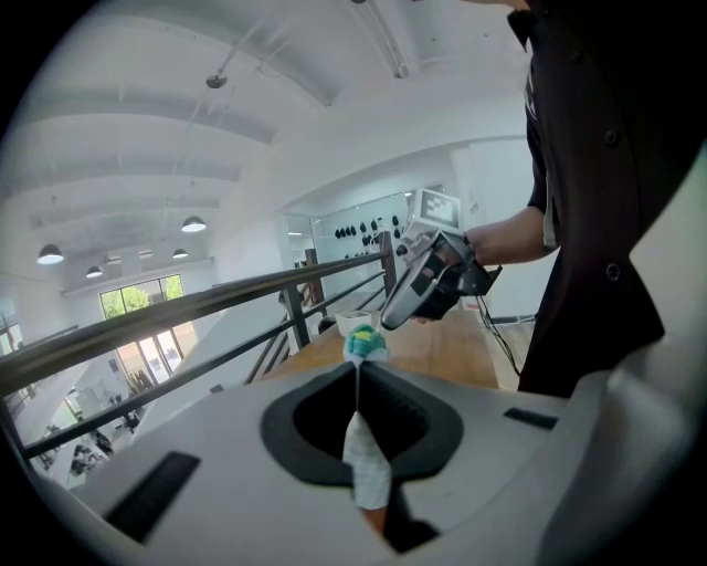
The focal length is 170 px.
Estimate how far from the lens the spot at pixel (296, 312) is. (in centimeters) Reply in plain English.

The spot at pixel (296, 312) has a depth from the camera of 76.2 cm.

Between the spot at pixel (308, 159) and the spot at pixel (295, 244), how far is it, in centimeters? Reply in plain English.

The vector from the spot at pixel (295, 244) to the spot at pixel (308, 159) has a length of 226.4 cm.

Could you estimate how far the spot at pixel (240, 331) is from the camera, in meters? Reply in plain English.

The estimated depth of the spot at pixel (240, 331) from the camera is 1.755 m.

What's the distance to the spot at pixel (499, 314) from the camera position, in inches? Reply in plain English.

The distance between the lens and the spot at pixel (499, 314) is 66.6 in.

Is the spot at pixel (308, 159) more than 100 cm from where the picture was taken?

Yes.

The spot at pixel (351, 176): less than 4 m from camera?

Yes.

